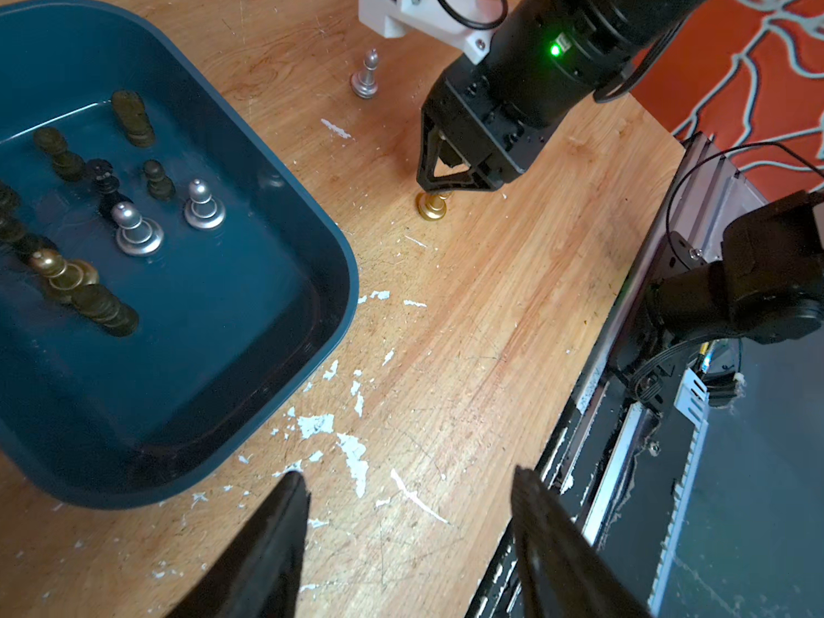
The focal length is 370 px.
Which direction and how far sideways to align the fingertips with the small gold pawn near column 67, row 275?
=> Left: 7.1in
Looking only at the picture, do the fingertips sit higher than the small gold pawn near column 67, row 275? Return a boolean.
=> False
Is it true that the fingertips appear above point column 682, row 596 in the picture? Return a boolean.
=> True
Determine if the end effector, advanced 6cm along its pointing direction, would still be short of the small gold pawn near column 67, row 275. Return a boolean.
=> True
